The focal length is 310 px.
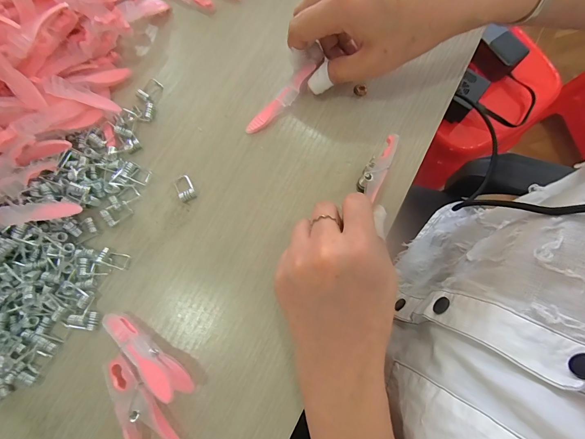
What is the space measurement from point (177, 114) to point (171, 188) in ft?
0.23

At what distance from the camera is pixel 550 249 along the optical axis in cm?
19.2

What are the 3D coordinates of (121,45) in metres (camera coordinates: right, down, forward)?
(-0.164, -0.167, 0.302)

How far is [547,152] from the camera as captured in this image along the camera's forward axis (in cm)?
103.9

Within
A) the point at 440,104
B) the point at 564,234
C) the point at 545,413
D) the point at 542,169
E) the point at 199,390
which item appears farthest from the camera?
the point at 542,169

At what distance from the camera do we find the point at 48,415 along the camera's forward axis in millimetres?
229

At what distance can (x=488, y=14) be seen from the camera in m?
0.21

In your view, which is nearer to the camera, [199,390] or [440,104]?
[199,390]

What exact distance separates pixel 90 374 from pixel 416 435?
23.1cm

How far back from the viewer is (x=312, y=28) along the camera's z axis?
227 millimetres

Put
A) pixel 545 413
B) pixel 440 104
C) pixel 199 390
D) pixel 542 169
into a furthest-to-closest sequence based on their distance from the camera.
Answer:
pixel 542 169, pixel 440 104, pixel 199 390, pixel 545 413

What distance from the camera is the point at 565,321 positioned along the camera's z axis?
0.594 ft

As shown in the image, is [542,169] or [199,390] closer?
[199,390]

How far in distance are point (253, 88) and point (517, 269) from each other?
0.827 feet

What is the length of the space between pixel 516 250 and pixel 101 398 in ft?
1.01

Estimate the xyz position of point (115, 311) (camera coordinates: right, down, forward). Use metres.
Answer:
(-0.138, 0.071, 0.244)

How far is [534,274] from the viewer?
0.20 meters

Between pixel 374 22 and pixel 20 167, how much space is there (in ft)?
0.94

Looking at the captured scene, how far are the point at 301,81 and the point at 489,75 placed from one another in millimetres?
509

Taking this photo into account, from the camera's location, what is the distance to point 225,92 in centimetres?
28.7

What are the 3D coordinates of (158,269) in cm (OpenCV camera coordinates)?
(-10.8, 4.0, 25.2)

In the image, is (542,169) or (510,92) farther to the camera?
(510,92)

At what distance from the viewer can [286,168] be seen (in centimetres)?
26.6
